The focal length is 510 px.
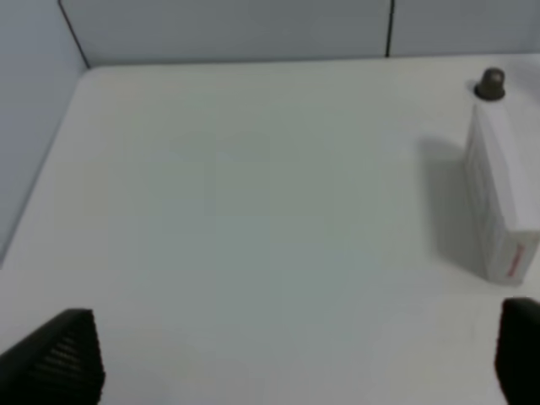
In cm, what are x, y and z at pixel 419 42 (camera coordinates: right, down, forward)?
(18.1, -20.3, 64.2)

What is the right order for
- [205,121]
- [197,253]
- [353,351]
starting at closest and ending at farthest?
[353,351]
[197,253]
[205,121]

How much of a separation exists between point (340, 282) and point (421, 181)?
0.490ft

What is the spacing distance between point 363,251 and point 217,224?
5.75 inches

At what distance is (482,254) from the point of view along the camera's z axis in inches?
18.52

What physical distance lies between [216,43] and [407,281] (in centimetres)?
39.5

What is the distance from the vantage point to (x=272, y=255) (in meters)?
0.484

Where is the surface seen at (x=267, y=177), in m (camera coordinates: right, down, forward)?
(-0.008, -0.031, 0.548)

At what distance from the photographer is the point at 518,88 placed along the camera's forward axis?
0.612 meters

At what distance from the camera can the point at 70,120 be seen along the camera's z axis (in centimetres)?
62.6

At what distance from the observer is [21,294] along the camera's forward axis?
473mm

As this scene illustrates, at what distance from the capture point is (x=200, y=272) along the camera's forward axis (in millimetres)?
476

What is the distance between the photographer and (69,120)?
62.6 centimetres

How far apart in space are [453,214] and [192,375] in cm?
28.6

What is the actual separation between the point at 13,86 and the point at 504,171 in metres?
0.484

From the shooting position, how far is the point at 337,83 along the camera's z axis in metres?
0.640

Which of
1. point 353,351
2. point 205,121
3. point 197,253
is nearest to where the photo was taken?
point 353,351

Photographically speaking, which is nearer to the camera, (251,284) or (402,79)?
(251,284)

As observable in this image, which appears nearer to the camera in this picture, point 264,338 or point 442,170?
point 264,338

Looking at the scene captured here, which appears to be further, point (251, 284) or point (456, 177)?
point (456, 177)

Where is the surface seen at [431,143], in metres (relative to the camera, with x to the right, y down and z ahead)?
(0.173, -0.069, 0.566)

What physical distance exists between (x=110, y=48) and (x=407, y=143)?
0.402 metres

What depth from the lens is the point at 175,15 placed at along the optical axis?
63.7 centimetres
